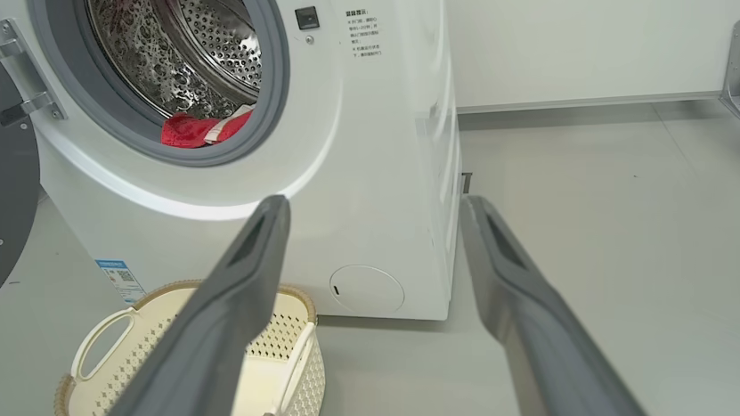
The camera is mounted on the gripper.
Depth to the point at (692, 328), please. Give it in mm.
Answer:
About 556 mm.
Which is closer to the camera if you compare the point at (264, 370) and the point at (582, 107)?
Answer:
The point at (264, 370).
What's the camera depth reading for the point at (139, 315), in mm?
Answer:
About 557 mm.
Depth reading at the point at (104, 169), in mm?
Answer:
About 563 mm.
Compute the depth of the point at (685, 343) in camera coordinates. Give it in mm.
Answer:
About 541 mm.
